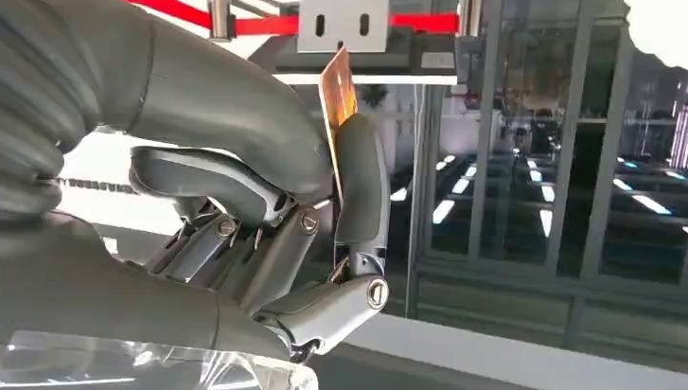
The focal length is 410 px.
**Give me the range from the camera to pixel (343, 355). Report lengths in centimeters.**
344.6 cm

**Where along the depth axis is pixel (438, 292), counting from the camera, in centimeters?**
348.0 cm

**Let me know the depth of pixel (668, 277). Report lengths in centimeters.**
295.3 cm

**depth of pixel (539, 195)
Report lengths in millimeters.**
3200 mm

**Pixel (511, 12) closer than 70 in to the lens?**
no

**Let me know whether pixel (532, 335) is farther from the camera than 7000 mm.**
no

